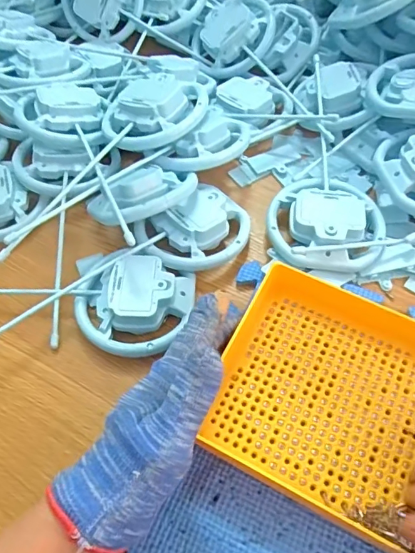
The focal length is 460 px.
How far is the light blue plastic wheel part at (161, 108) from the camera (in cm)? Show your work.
Endpoints: (102, 124), (209, 100)
Physical span ≈ 10.5 cm
Span in the image = √((209 − 102)² + (124 − 100)²) = 110 px
Distance from the camera = focal length × physical span / span in the image = 460 × 10.5 / 110 = 43.9 cm
